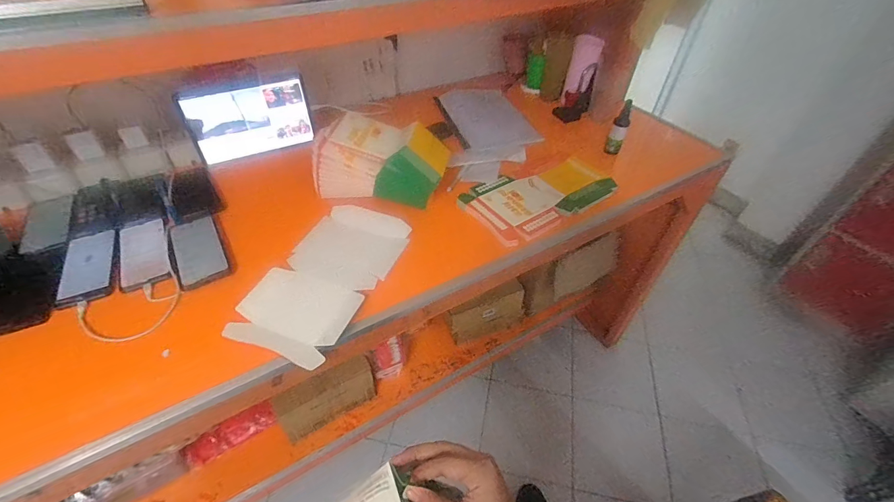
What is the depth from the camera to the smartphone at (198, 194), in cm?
76.4
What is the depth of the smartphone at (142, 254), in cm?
66.0
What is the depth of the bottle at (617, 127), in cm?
87.0
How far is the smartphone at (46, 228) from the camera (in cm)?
71.1
